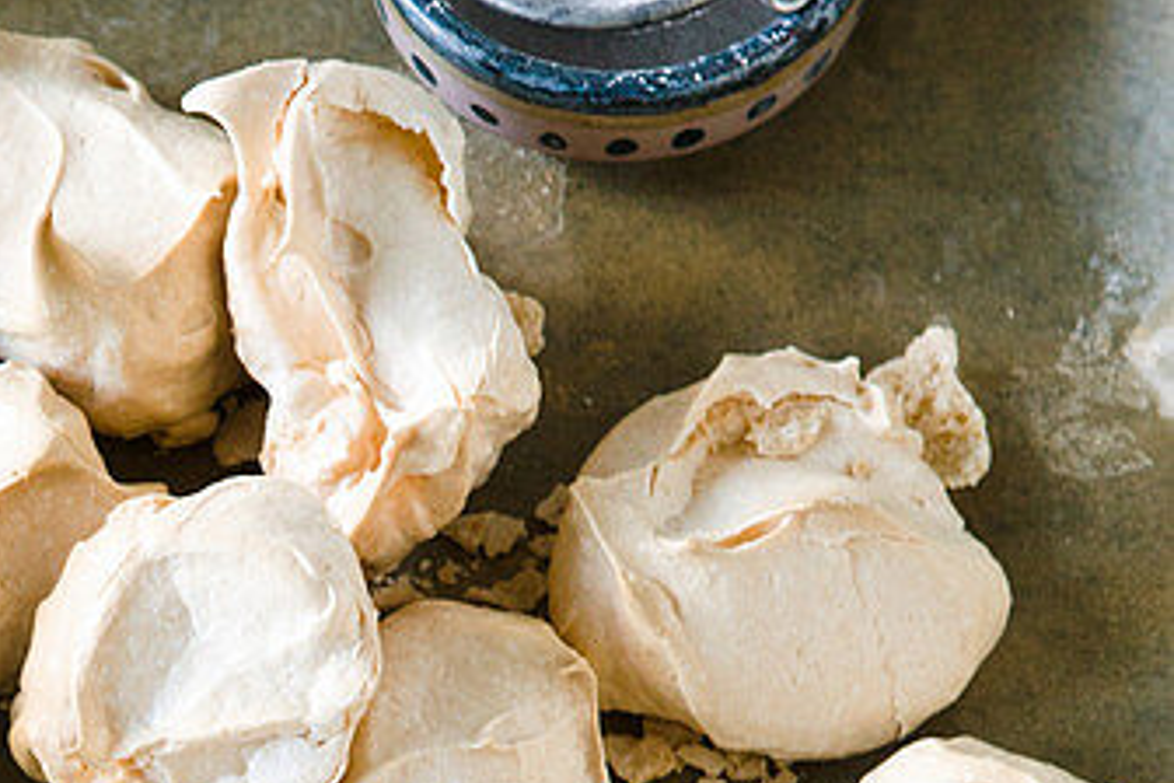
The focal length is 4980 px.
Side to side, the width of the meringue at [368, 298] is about 5 centimetres.
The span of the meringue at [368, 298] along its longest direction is 9 centimetres.
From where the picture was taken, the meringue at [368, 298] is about 92 centimetres away.
